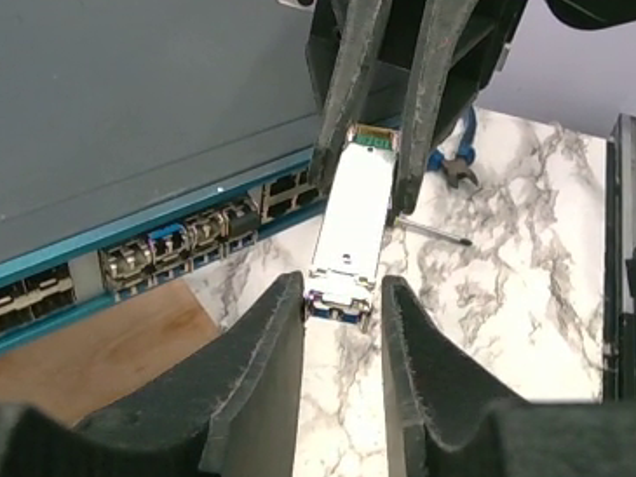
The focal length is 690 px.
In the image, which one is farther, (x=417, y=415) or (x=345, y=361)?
(x=345, y=361)

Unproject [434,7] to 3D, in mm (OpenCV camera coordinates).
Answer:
(29, -56, 162)

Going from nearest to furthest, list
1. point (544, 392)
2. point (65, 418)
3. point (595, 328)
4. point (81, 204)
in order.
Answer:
point (81, 204)
point (65, 418)
point (544, 392)
point (595, 328)

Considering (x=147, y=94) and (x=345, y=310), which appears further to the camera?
(x=147, y=94)

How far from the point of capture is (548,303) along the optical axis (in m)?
0.600

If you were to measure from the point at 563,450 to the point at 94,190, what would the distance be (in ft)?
0.743

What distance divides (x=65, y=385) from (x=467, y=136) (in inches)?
17.97

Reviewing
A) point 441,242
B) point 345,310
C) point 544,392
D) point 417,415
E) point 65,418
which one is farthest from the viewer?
point 441,242

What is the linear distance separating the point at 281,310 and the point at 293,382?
0.055 feet

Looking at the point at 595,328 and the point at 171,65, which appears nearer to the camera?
the point at 171,65

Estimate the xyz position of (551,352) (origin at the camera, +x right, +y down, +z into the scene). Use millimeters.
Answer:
(197, 96, 566)

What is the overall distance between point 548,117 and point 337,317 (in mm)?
757

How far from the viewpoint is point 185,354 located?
535 mm

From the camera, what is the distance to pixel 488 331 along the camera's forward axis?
0.577 m

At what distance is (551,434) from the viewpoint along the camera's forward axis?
33mm

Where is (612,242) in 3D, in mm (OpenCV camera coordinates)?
(292, 5, 654)

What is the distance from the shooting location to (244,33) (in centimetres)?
31.1

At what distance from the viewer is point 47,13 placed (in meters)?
0.301

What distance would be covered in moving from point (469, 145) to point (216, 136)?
1.638 ft

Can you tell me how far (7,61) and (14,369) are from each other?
1.012 ft

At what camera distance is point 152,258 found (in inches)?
9.56

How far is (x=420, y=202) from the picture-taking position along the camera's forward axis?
676mm

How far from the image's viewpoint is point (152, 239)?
0.239m
